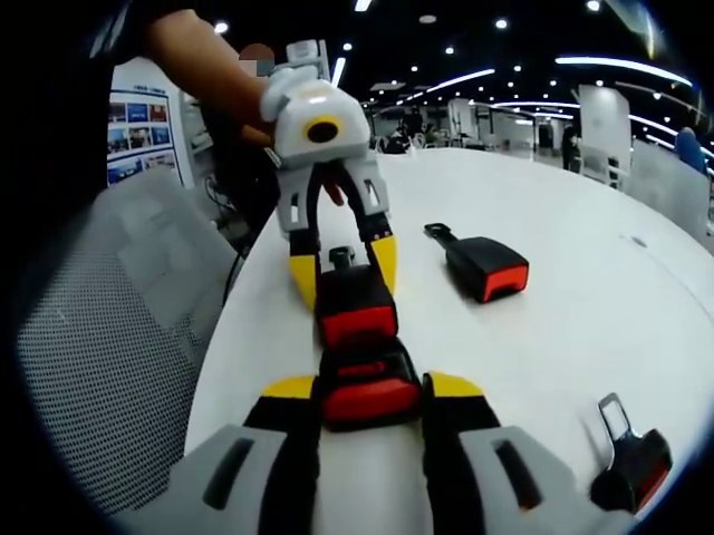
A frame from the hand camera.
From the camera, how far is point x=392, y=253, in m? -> about 0.189m
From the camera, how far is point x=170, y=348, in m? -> about 0.141m
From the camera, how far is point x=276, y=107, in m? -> about 0.138m
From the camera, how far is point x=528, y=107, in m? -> about 3.462m
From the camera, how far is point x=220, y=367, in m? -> about 0.145m
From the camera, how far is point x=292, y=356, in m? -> about 0.152m
